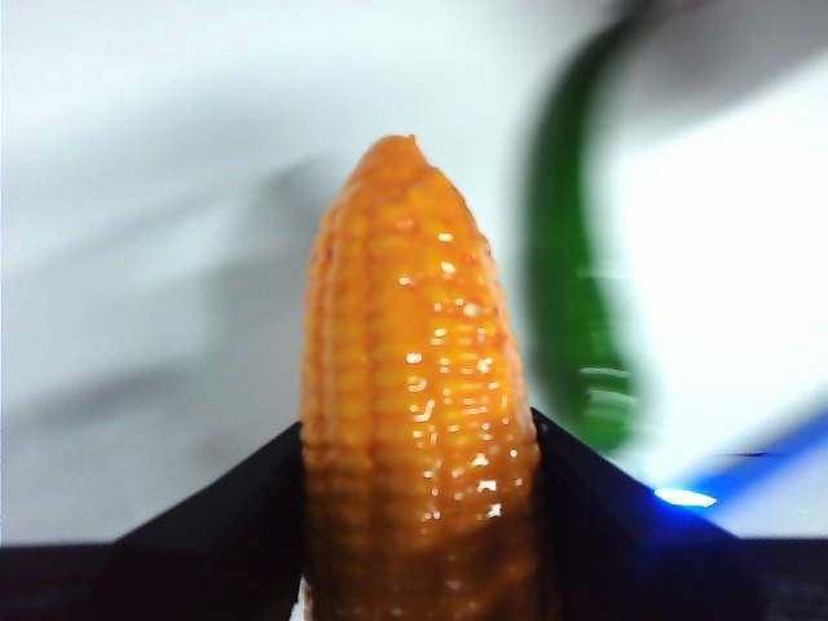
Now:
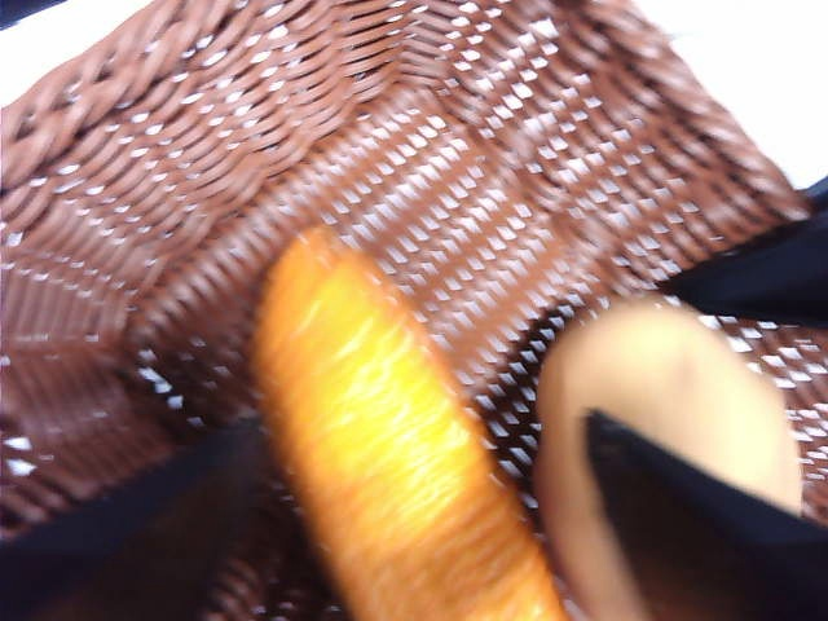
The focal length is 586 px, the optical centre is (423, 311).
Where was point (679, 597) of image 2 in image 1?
on the gripper
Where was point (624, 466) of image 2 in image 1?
on the gripper
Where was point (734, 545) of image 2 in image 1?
on the gripper
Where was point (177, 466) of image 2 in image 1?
on the gripper
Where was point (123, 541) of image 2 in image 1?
on the gripper
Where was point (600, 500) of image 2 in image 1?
on the gripper
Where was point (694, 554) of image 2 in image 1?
on the gripper
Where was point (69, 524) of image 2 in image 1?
on the gripper
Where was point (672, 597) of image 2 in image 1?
on the gripper
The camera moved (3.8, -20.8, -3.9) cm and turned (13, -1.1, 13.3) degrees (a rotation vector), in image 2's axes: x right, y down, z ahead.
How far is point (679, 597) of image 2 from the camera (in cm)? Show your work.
In image 1: it moves with the camera, so can't triangulate
Depth by eye ≈ 7.9 cm
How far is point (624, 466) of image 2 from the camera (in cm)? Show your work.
In image 1: it moves with the camera, so can't triangulate
Depth by eye ≈ 9.6 cm
